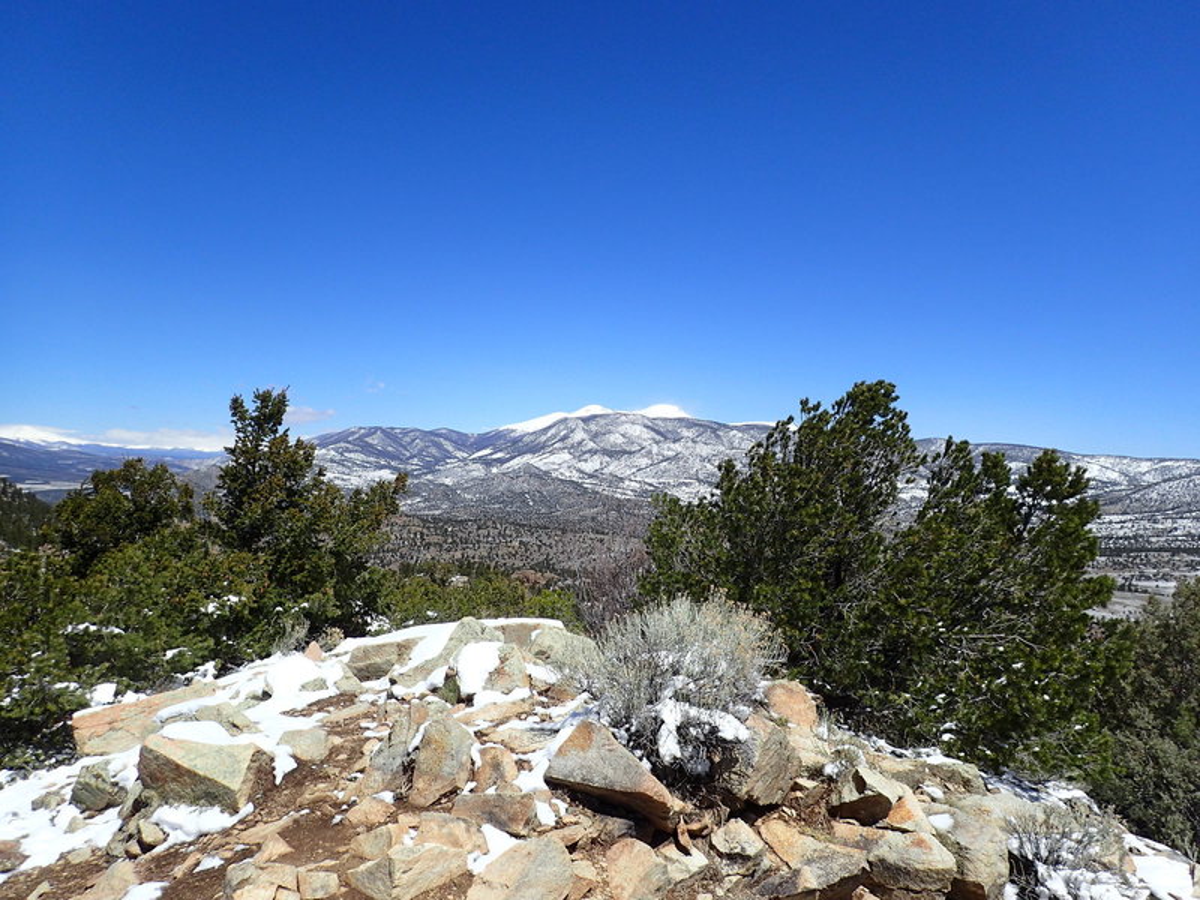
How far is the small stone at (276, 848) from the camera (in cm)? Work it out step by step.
Edge pixels: (256, 859), (285, 841)
Real span ≈ 32.5 cm
Span in pixels = sqrt((285 - 256)^2 + (859 - 841)^2) = 34 px
Focal length ≈ 570 px
Depth = focal length * real span / span in pixels = 570 * 32.5 / 34 = 544.9 cm
